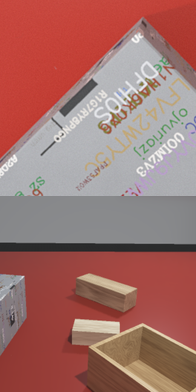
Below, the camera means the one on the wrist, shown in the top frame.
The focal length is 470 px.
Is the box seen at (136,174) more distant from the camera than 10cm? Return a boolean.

True

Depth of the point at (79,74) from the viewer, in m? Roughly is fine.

About 0.27m.

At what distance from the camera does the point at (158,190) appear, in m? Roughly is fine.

About 0.19m.

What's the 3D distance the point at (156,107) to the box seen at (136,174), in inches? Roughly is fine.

I get 1in.

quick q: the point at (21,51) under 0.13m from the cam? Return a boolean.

False

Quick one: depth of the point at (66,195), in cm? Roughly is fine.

Somewhere near 20cm.

